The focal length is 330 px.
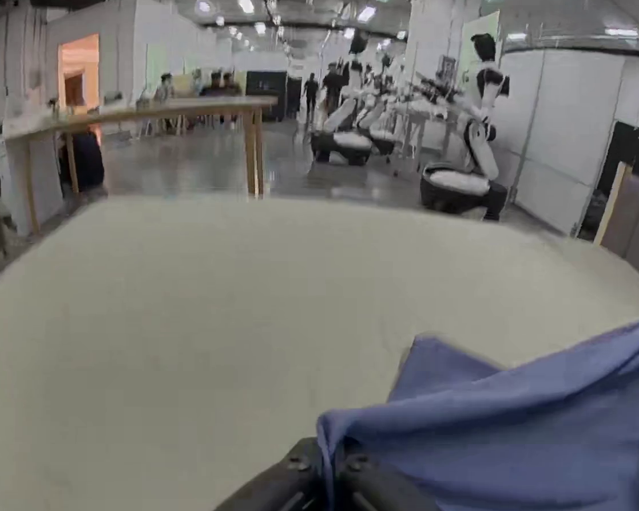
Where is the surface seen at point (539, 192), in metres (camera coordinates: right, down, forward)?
(2.180, -0.694, 2.755)

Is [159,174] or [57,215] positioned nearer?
[57,215]

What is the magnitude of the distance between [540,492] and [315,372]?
0.309 m

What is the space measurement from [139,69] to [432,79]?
5.946 metres

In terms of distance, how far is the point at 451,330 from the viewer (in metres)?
0.501

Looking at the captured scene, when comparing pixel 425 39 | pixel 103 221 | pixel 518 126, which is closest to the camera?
pixel 103 221

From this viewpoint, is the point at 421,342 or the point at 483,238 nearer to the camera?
the point at 421,342

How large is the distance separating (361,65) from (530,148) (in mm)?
1982

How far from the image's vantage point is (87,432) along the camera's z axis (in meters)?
0.276

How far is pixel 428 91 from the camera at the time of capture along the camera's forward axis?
2404 mm

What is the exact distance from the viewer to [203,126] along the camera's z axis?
595.4cm

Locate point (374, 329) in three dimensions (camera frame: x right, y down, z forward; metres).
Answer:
(0.085, 0.114, 0.488)

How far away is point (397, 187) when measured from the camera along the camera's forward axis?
10.304 feet

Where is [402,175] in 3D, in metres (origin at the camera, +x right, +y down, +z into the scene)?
(0.934, -0.931, 3.586)

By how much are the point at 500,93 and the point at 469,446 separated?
8.864 ft

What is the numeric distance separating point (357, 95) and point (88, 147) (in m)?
2.767

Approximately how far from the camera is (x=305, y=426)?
32.6 cm

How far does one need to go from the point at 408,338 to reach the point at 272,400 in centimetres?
23.5

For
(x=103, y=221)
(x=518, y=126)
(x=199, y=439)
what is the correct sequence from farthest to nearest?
(x=518, y=126) → (x=103, y=221) → (x=199, y=439)

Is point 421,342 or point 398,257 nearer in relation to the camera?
point 421,342

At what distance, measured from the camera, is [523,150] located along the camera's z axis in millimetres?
2947

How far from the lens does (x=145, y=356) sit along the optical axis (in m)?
0.396

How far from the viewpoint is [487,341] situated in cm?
47.9
